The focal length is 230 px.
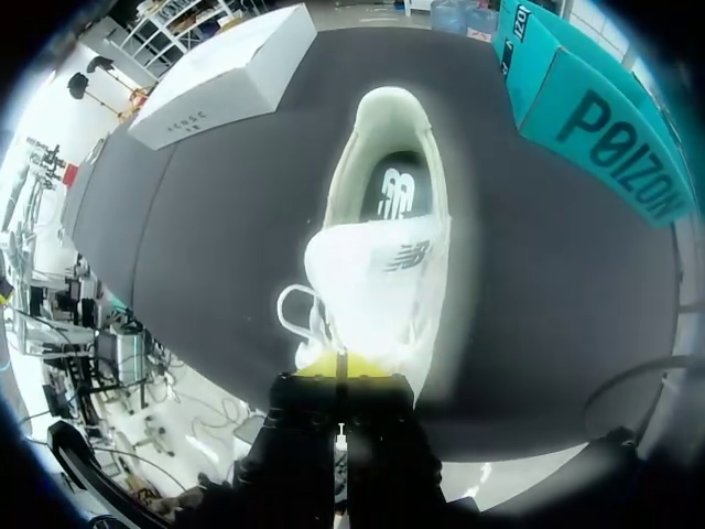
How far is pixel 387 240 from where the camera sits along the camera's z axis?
11.5 cm

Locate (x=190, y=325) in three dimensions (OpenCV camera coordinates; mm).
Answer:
(-218, 82, 267)

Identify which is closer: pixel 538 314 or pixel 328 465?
pixel 328 465

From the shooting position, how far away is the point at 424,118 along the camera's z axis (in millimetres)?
128

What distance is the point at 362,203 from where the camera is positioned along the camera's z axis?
0.193 m

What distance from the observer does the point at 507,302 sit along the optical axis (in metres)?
0.189

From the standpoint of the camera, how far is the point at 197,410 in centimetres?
110.1

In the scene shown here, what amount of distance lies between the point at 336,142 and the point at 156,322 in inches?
15.44

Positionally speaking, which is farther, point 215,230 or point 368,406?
point 215,230

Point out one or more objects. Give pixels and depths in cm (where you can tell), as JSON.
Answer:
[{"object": "dark insole", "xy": [396, 195], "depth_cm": 18.2}, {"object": "raised tongue", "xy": [375, 259], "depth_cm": 11.5}, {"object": "teal box", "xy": [584, 105]}]

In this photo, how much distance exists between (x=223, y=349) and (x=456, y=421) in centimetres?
28.2

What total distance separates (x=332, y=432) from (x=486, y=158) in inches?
11.27

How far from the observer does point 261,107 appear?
0.276 meters

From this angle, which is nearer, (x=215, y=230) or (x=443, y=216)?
(x=443, y=216)

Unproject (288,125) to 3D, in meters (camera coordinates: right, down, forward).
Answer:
(-0.080, -0.198, 0.275)

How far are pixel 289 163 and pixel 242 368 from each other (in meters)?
0.256

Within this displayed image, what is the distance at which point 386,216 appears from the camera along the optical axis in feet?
0.610

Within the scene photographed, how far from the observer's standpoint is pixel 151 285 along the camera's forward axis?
30.2 centimetres
